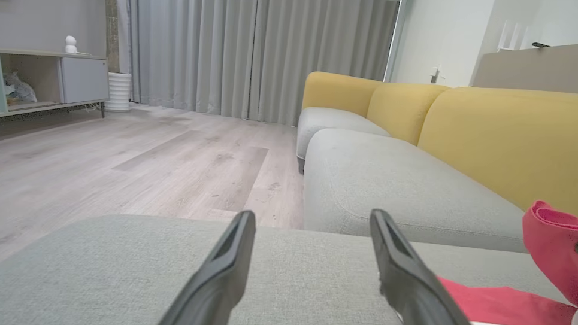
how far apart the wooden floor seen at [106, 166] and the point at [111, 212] 0.56 m
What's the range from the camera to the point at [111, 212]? 1.12 m
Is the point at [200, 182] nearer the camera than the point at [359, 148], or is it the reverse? The point at [359, 148]
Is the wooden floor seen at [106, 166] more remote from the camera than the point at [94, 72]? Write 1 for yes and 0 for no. 0
